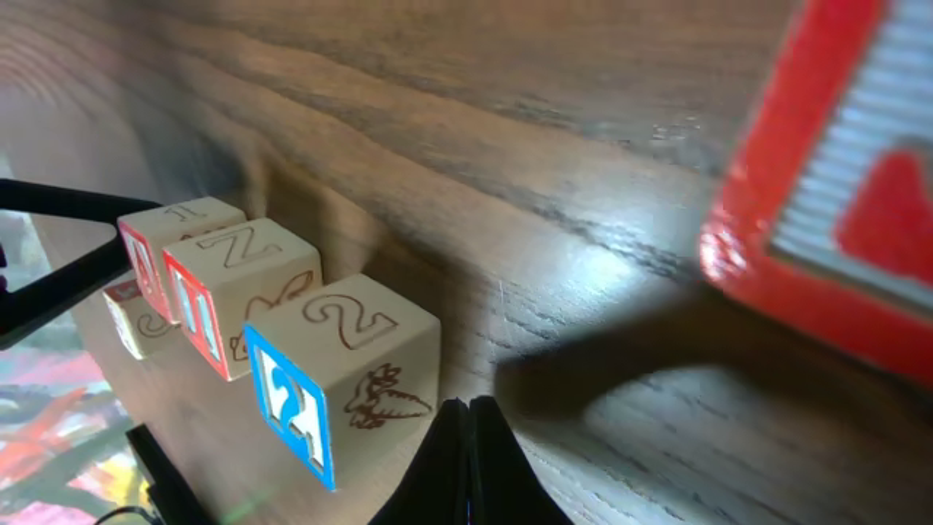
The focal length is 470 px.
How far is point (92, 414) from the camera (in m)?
1.07
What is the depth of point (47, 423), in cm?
101.8
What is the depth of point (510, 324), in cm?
8.9
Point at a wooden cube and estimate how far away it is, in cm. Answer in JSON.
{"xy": [344, 347], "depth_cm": 9.2}
